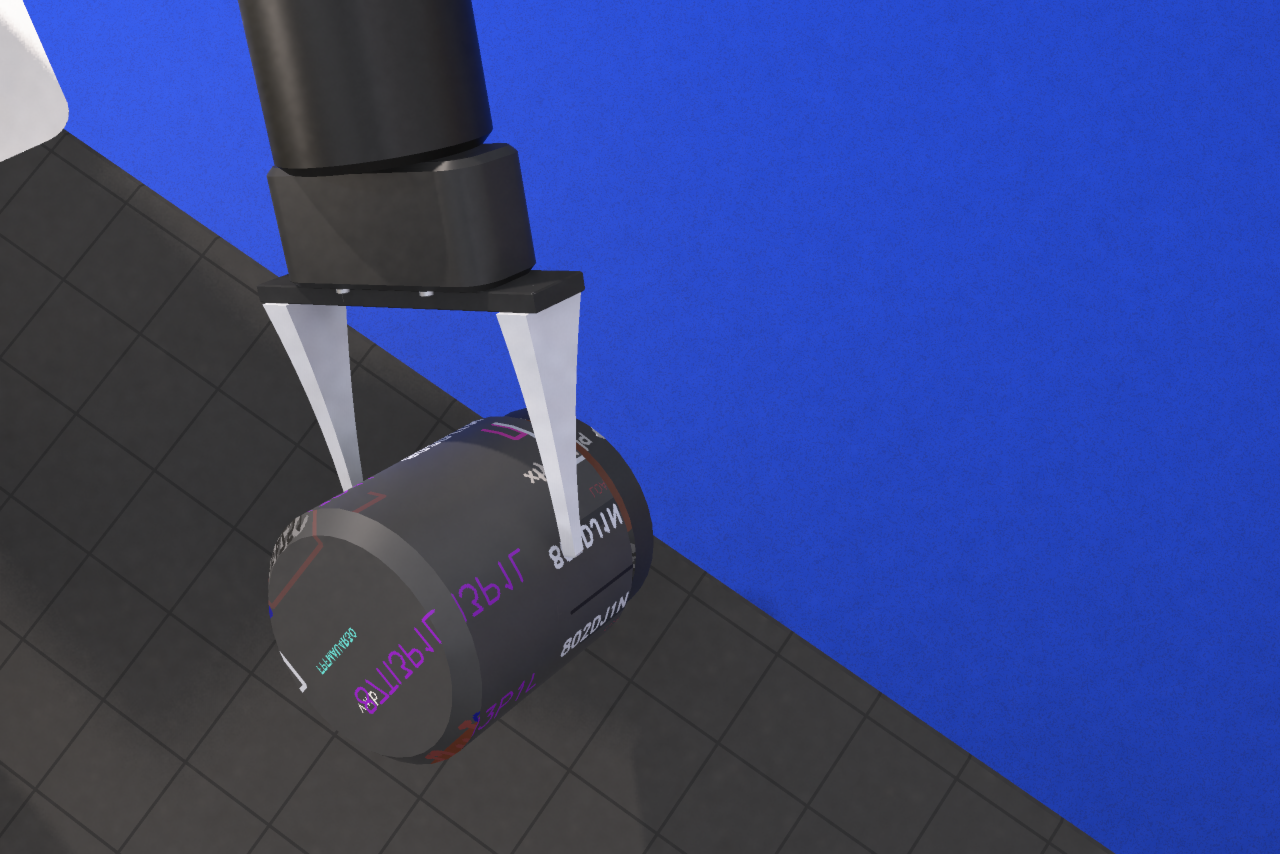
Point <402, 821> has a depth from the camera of fifty-five centimetres.
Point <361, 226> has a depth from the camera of forty-one centimetres.
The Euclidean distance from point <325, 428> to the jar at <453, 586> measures ten centimetres.
